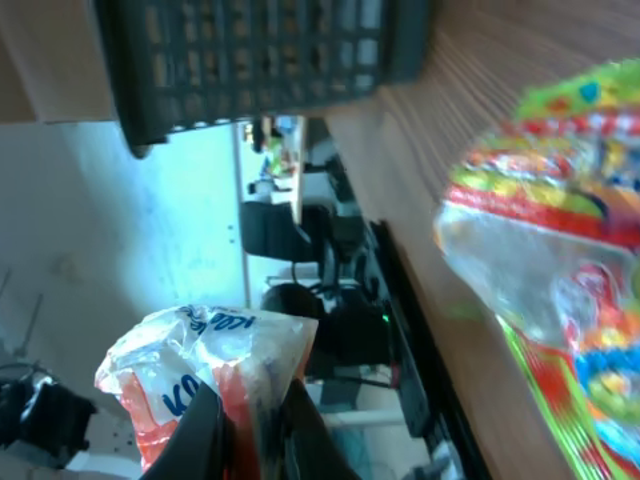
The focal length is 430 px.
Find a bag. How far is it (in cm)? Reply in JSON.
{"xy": [580, 228], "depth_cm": 15.1}
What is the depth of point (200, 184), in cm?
301.9
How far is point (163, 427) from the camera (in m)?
0.099
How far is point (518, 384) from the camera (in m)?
0.279
